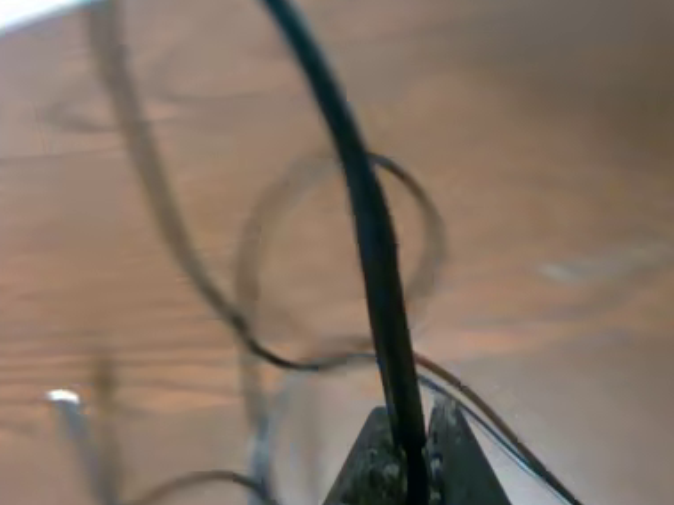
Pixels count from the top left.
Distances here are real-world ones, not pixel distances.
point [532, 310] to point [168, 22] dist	0.35 m.
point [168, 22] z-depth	0.46 m.
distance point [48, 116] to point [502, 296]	0.38 m.
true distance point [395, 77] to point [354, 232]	0.11 m.
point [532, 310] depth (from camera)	0.34 m.
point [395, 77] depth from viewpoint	0.39 m.
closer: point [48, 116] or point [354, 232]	Point [354, 232].
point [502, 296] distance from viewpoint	0.34 m.
